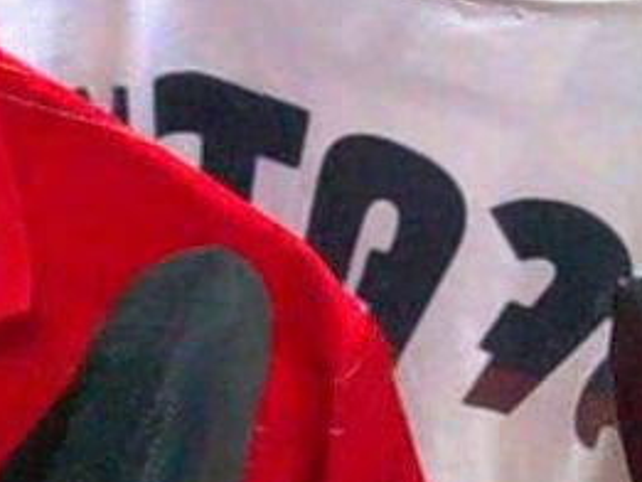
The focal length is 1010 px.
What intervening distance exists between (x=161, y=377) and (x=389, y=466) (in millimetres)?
221

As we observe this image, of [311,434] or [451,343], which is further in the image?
[451,343]

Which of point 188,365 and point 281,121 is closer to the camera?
point 188,365

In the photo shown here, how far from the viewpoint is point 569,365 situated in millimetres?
408

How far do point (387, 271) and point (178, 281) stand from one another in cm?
32.5

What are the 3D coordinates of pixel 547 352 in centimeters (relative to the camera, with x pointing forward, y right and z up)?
(40.9, 9.3, -4.6)

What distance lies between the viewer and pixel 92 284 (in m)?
0.260

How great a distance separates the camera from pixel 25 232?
250 mm

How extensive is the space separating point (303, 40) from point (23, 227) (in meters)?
0.158

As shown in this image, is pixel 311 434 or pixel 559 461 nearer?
pixel 311 434

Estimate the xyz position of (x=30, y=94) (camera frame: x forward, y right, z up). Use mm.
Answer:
(233, -67, 34)

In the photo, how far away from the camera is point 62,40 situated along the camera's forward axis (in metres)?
0.395

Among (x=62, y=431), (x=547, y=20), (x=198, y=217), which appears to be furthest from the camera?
(x=547, y=20)

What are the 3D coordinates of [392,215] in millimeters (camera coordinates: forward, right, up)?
(400, 29, 10)

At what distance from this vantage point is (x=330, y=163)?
398mm

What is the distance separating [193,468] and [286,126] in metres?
0.330

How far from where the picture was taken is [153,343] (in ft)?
0.264

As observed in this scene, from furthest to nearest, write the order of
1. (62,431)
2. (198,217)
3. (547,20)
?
(547,20)
(198,217)
(62,431)

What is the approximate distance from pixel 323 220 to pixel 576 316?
0.357 ft

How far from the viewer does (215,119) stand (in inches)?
15.88

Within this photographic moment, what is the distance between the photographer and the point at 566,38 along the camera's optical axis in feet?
1.126

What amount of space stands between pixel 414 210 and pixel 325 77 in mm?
63

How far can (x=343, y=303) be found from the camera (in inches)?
10.07
